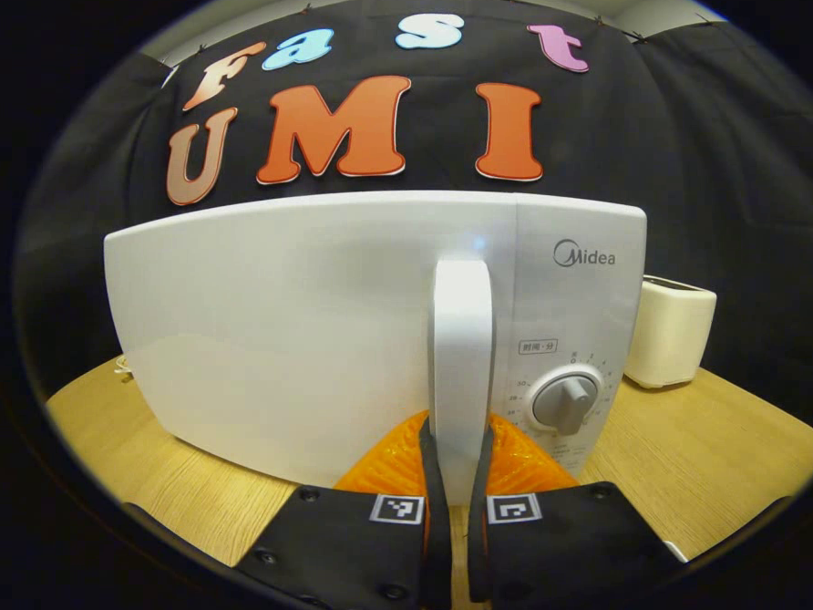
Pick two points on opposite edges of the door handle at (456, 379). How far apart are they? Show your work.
True span: about 2.3 cm
Edge pixels: (428, 379), (490, 379)
Span in pixels = 490 - 428 = 62 px
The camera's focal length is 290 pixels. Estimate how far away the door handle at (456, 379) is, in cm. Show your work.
Depth = focal length * true span / span in pixels = 290 * 2.3 / 62 = 10.8 cm
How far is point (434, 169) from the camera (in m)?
0.571
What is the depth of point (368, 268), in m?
0.119
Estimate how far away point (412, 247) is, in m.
0.118
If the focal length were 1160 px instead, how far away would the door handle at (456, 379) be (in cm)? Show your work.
Depth = focal length * true span / span in pixels = 1160 * 2.3 / 62 = 43.0 cm
